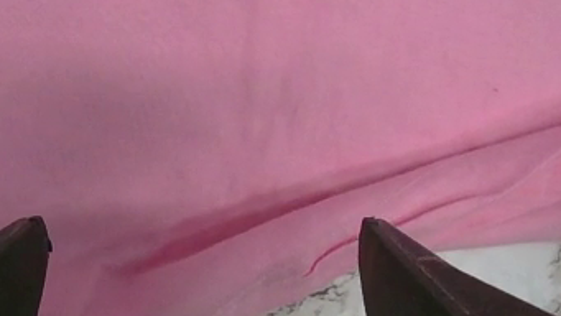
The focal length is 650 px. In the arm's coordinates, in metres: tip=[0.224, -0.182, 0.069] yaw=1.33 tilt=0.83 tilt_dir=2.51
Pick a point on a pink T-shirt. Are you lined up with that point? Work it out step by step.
Pink T-shirt: at (203, 9)
Where the gripper would land if it went straight down: (139, 195)
Error right in the image ≈ 0.021 m
Error up in the image ≈ 0.057 m
Image right, in the arm's axes = (cos(yaw), sin(yaw)) = (cos(1.33), sin(1.33)) = (0.238, 0.971)
Image up, in the arm's axes = (-sin(yaw), cos(yaw)) = (-0.971, 0.238)
Move = error right * image right + error up * image up = 0.021 * (0.238, 0.971) + 0.057 * (-0.971, 0.238) = (-0.050, 0.034) m
Target = tip + move = (0.224, -0.182) + (-0.050, 0.034) = (0.174, -0.148) m
Distance to move = sqrt((-0.050)^2 + 0.034^2) = 0.060 m
Lined up (within 0.02 m)? 0.060 >= 0.02, so no
